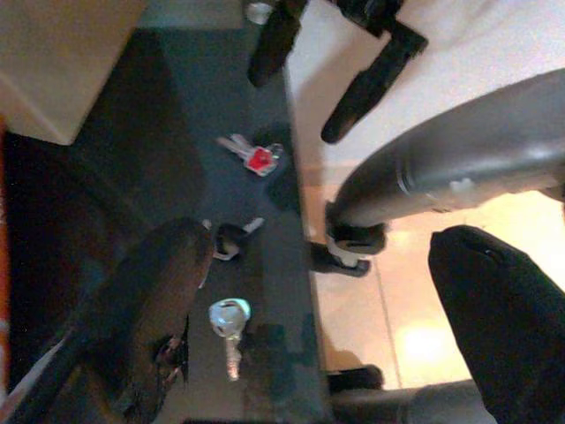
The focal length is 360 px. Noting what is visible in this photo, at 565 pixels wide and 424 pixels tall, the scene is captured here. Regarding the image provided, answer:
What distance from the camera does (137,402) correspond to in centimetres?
6.4

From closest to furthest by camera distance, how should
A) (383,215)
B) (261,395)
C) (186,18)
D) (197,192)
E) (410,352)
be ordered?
(261,395) < (197,192) < (186,18) < (383,215) < (410,352)

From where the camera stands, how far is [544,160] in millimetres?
273

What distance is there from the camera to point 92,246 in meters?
0.268

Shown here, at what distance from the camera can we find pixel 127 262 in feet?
0.241

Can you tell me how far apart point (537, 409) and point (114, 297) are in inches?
3.10

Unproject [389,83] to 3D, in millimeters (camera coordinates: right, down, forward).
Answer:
(66, -81, 221)

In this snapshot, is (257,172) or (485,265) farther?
(257,172)

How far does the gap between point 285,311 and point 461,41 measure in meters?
0.475

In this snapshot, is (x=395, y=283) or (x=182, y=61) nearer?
(x=182, y=61)

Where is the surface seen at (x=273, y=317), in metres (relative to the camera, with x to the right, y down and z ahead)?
(-0.008, 0.077, 0.264)

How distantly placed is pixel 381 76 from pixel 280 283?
161mm

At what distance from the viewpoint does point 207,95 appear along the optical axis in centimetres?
32.2

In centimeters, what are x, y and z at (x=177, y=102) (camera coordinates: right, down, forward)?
(-9.5, -9.9, 31.7)

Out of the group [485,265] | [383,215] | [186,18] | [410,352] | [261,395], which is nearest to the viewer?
[485,265]

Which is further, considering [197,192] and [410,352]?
[410,352]

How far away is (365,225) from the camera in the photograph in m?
0.529

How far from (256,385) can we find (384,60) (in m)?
0.231

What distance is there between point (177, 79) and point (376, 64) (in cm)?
19.0

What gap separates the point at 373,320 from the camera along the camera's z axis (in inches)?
32.74

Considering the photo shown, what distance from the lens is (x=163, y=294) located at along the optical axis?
0.233ft

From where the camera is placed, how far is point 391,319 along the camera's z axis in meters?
0.842

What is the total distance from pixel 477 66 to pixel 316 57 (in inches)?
10.10
